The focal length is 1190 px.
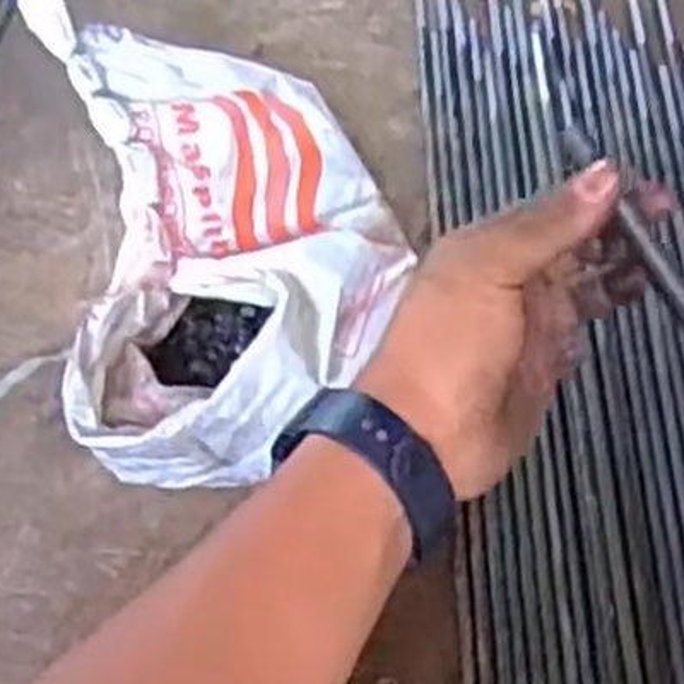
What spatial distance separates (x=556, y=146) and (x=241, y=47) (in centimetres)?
38.7

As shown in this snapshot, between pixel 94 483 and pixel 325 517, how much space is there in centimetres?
69.5

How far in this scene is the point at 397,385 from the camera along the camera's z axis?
1.268 ft

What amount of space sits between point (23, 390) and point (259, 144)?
29.6 centimetres

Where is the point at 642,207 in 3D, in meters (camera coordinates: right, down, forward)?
(0.103, -0.046, 0.408)

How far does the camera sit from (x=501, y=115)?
1202mm

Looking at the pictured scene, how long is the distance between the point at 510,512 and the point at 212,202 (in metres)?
0.370

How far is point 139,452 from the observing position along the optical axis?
85.9 cm

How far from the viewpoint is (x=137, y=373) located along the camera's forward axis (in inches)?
37.17

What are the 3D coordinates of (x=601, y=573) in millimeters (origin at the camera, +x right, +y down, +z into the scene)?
(191, 171, 851)

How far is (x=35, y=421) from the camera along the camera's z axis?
1.064 meters

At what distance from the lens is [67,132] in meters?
1.287

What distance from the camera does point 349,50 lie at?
133.4 cm

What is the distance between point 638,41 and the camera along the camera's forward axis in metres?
1.237

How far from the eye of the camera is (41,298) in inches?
45.23

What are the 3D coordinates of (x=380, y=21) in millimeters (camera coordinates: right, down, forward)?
(47, -342, 1355)

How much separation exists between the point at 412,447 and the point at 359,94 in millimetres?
933
